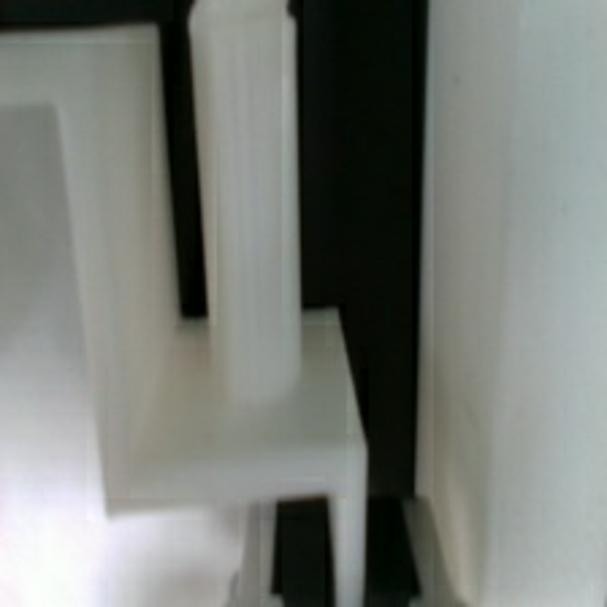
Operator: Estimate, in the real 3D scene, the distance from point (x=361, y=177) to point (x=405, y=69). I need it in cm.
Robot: 1.2 centimetres
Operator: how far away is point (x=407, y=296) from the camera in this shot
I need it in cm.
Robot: 8.0 centimetres
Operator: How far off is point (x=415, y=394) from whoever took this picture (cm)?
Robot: 8.4 centimetres
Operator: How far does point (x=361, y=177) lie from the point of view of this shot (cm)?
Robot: 7.6 centimetres
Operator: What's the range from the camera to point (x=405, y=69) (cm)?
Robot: 7.3 centimetres
